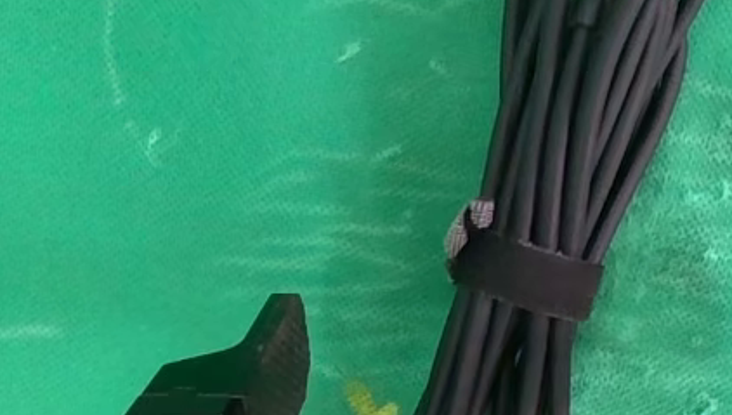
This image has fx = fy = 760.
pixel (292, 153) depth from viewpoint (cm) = 16.1
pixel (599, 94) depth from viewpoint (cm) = 12.5
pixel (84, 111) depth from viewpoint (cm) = 17.0
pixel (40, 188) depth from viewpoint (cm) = 17.4
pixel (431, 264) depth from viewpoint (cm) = 15.8
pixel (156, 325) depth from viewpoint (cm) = 17.3
